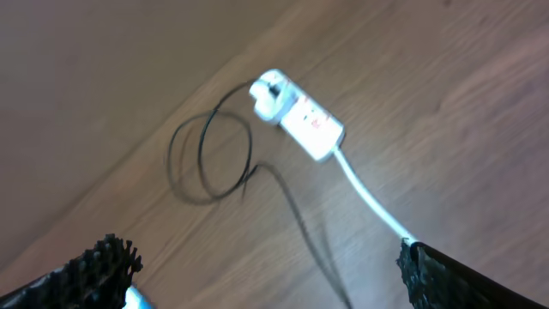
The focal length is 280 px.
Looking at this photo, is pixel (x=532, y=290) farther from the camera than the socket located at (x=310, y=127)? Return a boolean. false
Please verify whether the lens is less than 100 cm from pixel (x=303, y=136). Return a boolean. true
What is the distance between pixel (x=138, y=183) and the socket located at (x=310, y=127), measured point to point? I get 42 cm.
